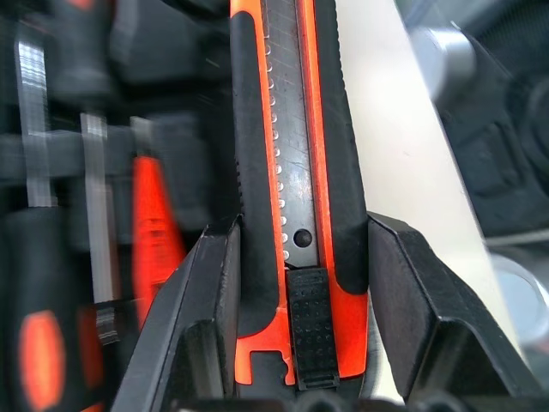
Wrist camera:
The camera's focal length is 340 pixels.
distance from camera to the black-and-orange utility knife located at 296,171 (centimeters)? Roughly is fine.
Depth: 10 centimeters.

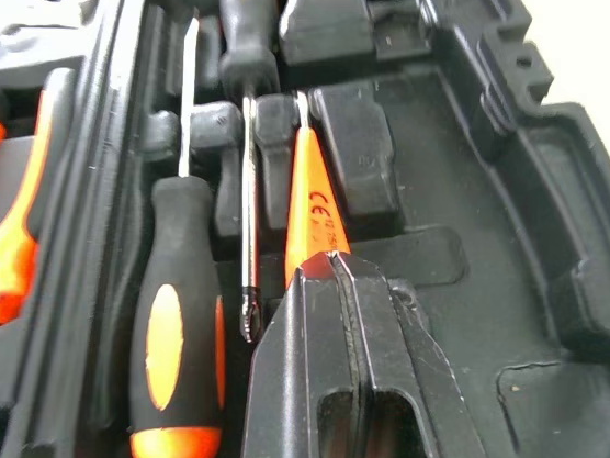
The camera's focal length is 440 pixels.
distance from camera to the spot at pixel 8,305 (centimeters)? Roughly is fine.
Depth: 12 centimeters.

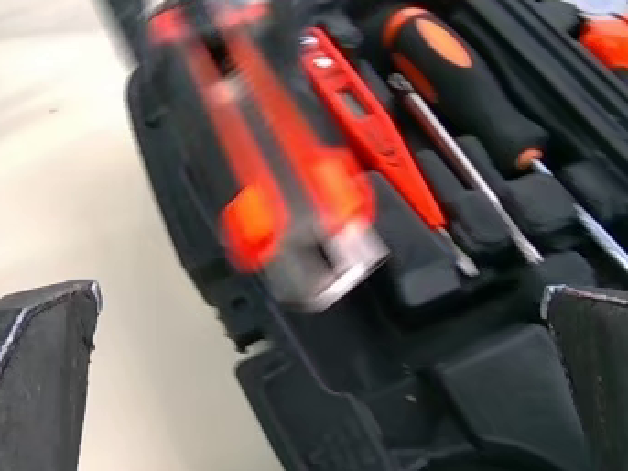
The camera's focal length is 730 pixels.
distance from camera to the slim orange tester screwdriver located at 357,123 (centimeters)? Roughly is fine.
Depth: 26 centimeters.

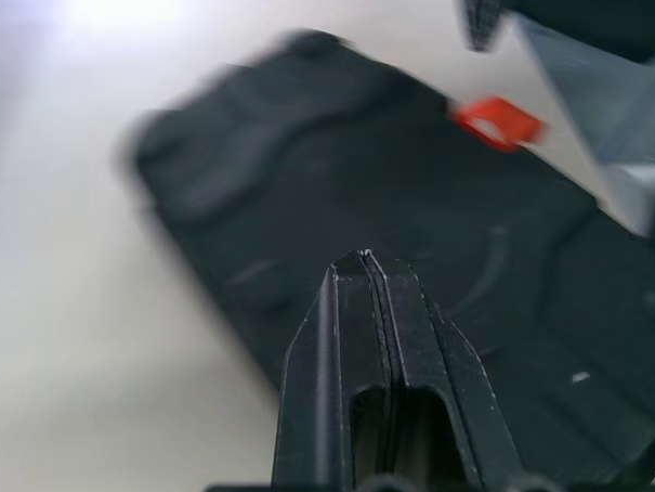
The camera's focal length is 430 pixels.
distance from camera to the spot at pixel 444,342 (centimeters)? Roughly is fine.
Depth: 7 centimeters.

